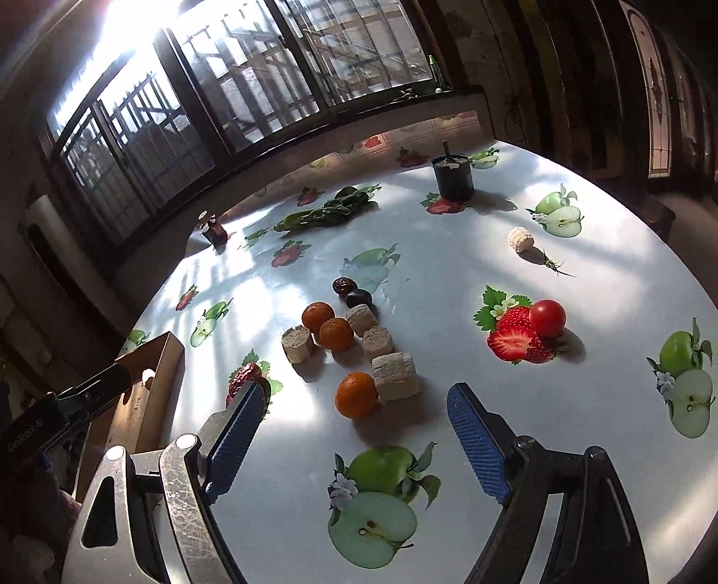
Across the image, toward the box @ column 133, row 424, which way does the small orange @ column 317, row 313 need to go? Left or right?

Left

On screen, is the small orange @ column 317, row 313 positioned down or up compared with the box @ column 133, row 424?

Up

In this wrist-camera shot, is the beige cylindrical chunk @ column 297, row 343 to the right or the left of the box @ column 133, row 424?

Right

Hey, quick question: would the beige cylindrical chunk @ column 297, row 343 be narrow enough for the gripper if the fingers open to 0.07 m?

Yep

